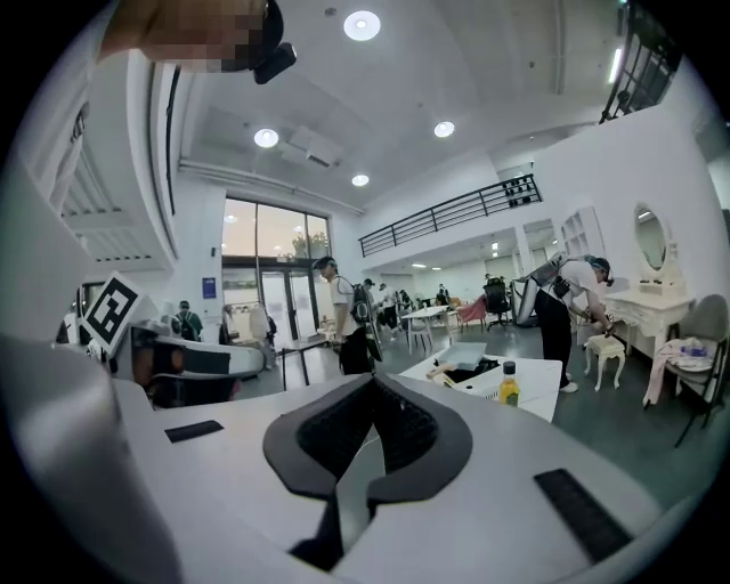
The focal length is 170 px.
Can you measure the surface at (218,331) to the surface at (286,152)? Report lengths in feet. Roughly is fine. Write numbers in words.
Answer: Fifteen feet
Of the surface at (286,152) and the surface at (399,237), which has the smaller depth?
Answer: The surface at (286,152)
Between the surface at (399,237) and the surface at (318,186), what's the distance? Report lengths in feet. Roughly is fine. Write numbers in words.
Answer: Ten feet
camera to the surface at (244,159) distance pls
Report lengths in feet. Roughly is fine. Write numbers in words.
Answer: Ten feet
From where this photo was taken, how far away is the surface at (218,331)? Report lengths in feet. Roughly is fine. Write numbers in words.
Answer: Ten feet
Which of the surface at (347,146) or the surface at (318,186) is the shorter distance from the camera?
Answer: The surface at (347,146)
What is the Euclidean distance between the surface at (244,159) and the surface at (266,159)? Report lengths in feet. Roughly is fine. Write numbers in words.
Answer: Two feet
